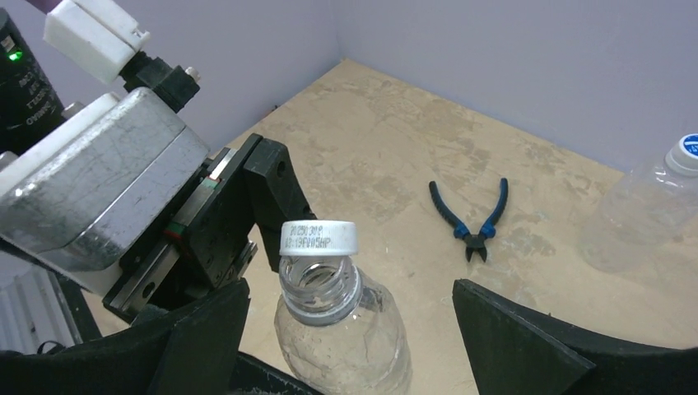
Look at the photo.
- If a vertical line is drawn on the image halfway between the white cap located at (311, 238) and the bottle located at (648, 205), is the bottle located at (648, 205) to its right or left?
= right
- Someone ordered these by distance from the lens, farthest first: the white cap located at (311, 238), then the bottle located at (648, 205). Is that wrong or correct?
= wrong
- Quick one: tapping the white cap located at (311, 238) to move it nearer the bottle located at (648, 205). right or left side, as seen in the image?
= left
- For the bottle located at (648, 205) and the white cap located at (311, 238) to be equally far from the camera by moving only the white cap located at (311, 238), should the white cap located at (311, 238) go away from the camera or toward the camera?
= away from the camera
